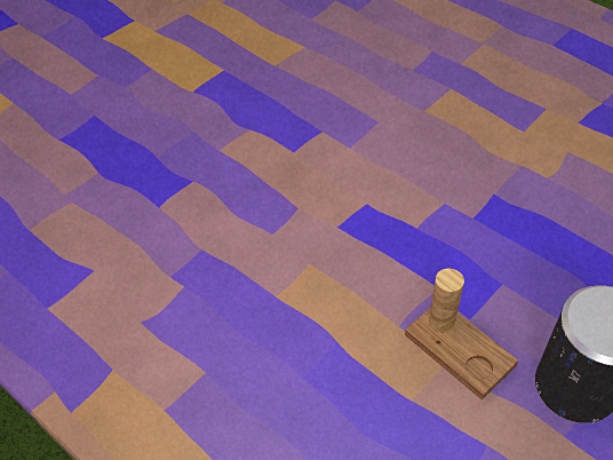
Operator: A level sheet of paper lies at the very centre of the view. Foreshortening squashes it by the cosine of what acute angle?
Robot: Approximately 40°
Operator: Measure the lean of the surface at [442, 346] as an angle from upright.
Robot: Approximately 87°
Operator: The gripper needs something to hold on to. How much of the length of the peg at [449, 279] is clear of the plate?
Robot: Approximately 2.6 in
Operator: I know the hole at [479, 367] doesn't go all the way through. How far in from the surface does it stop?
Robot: Approximately 0.2 in
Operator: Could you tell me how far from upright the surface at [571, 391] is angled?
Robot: Approximately 0°
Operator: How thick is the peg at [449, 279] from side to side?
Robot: Approximately 1.0 in
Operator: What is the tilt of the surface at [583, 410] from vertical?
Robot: Approximately 0°
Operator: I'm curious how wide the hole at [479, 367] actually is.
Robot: Approximately 1.0 in
